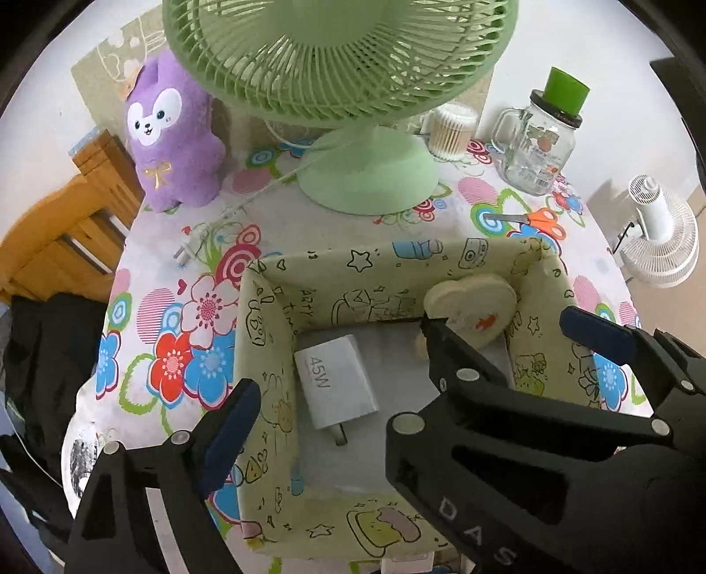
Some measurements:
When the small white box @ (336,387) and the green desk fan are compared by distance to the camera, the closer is the green desk fan.
